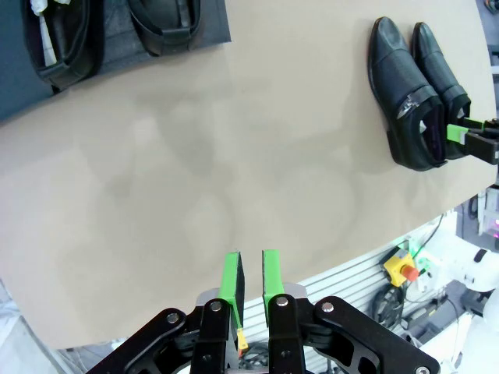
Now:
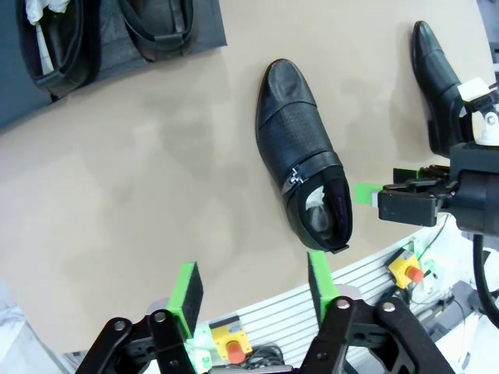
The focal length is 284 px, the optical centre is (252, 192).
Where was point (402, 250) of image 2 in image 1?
[397, 249]
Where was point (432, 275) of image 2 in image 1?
[426, 274]
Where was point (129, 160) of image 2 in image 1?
[129, 154]
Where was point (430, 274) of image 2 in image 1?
[425, 273]
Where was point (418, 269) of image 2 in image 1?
[413, 267]
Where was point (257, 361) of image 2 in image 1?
[252, 358]
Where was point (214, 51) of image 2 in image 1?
[217, 47]
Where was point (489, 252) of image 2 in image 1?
[485, 251]
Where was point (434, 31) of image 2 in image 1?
[434, 33]
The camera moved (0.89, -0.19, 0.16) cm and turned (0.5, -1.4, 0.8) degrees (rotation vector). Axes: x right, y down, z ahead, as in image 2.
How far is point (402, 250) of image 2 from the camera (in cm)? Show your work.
Same point in image 1: (397, 249)
Lens distortion: too large to triangulate
Estimated depth: about 70.1 cm
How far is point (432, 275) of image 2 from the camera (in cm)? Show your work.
Same point in image 1: (426, 274)
Lens distortion: too large to triangulate
Estimated depth: about 71.6 cm
